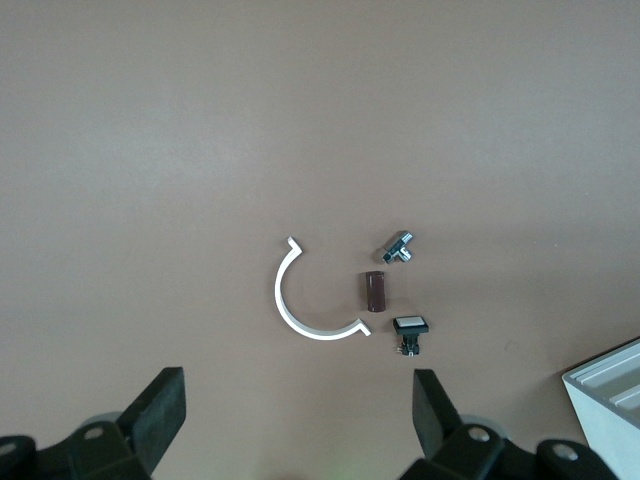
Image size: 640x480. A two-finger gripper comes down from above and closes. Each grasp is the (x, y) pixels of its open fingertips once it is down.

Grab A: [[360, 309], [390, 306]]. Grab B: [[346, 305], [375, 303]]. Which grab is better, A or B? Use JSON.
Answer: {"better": "A", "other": "finger_hits_object"}

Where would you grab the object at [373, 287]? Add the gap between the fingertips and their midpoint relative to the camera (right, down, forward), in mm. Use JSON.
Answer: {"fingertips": [[359, 291], [388, 289]], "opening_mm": 47, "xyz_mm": [83, 75, 625]}

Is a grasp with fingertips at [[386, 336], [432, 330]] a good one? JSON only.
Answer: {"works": true}

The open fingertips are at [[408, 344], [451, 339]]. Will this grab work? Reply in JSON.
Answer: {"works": false, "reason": "finger_hits_object"}

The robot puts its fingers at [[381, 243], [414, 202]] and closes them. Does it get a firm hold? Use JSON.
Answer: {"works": false, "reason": "misses"}

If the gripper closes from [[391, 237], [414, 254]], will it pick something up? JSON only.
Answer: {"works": true}

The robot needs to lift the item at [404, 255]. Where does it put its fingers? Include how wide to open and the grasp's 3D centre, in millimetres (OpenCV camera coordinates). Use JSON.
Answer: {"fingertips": [[387, 237], [411, 261]], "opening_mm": 56, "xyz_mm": [122, 9, 619]}

